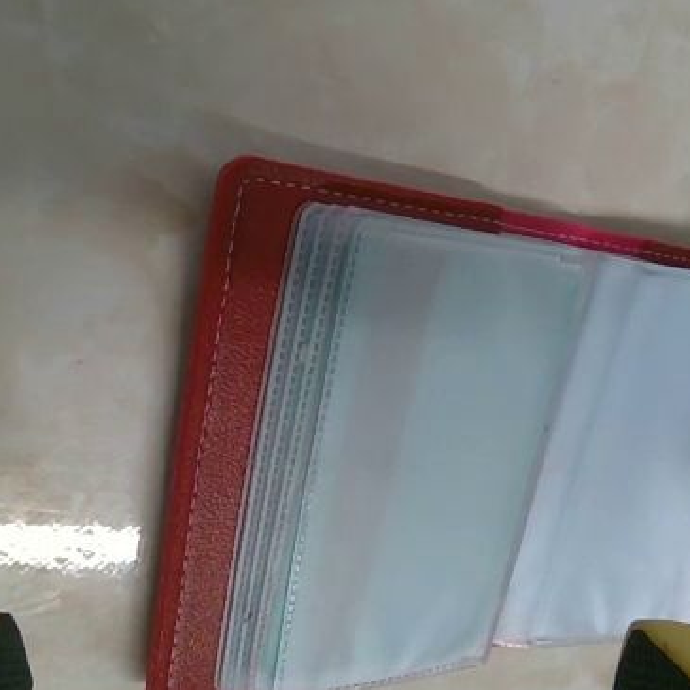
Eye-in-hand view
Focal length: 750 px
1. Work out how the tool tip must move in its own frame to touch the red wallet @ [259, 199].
0.009 m left / 0.046 m up / 0.049 m forward
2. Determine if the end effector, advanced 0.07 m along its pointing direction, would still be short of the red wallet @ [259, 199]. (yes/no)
no
